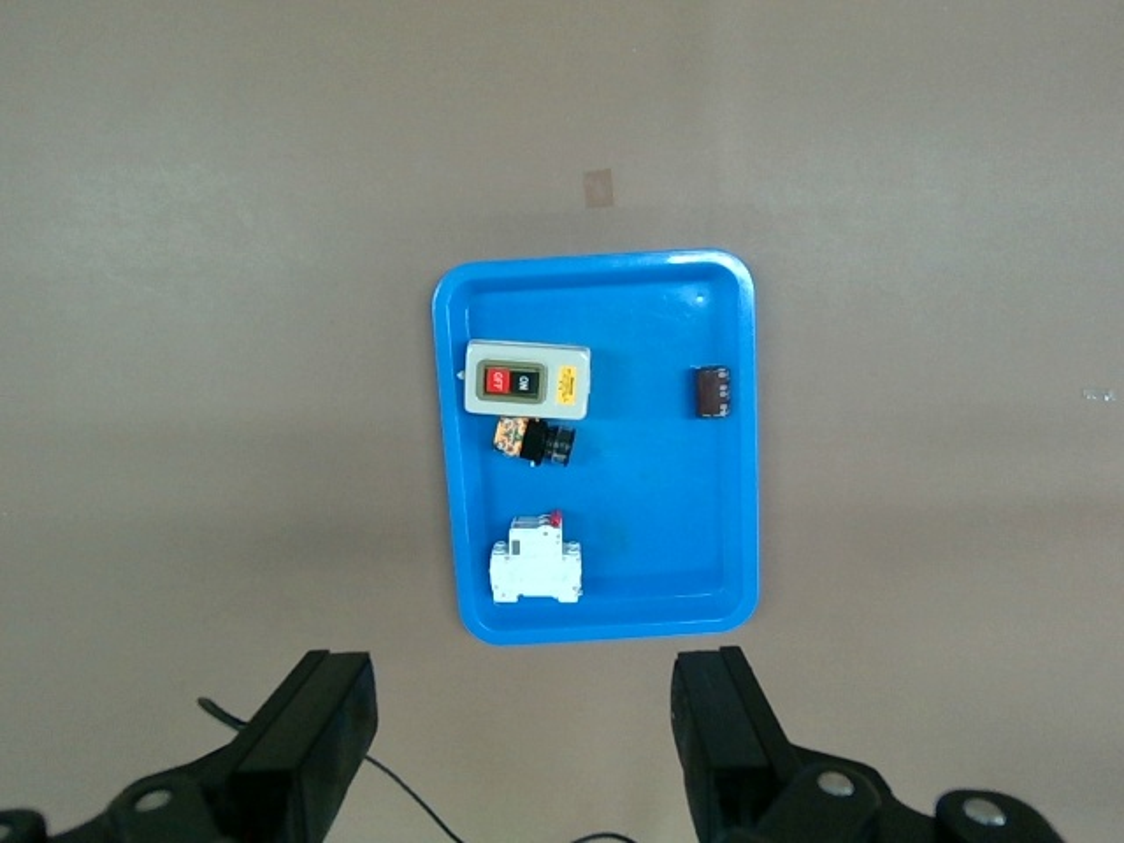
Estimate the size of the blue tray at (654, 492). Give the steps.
Physical span ~ 33.1 cm
Opposite edges: (590, 257), (611, 638)
Span in pixels = sqrt((611 - 590)**2 + (638 - 257)**2) = 382 px
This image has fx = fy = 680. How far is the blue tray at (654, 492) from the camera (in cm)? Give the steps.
Distance = focal length * physical span / span in pixels = 680 * 33.1 / 382 = 58.9 cm
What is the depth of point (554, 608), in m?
0.617
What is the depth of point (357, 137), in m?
0.559
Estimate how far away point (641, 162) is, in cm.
56.3
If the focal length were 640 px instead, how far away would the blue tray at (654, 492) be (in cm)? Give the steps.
Distance = focal length * physical span / span in pixels = 640 * 33.1 / 382 = 55.5 cm
